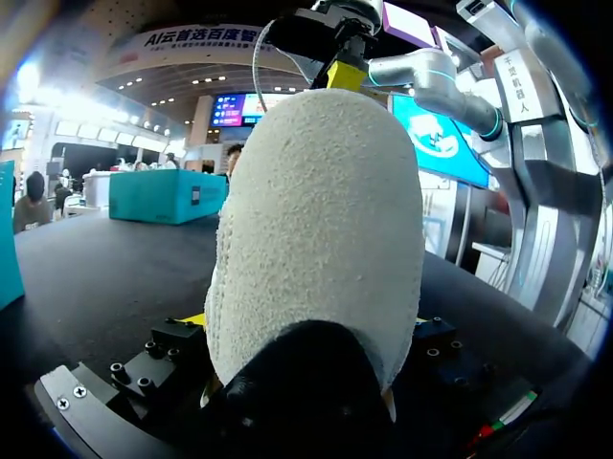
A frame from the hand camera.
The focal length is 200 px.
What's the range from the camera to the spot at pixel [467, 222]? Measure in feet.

4.9ft

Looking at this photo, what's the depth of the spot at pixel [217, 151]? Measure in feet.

16.6ft

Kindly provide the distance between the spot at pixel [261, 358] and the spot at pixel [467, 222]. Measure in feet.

7.1ft

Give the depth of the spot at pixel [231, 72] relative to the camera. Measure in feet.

15.4ft

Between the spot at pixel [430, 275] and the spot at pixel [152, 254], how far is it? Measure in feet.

1.4ft

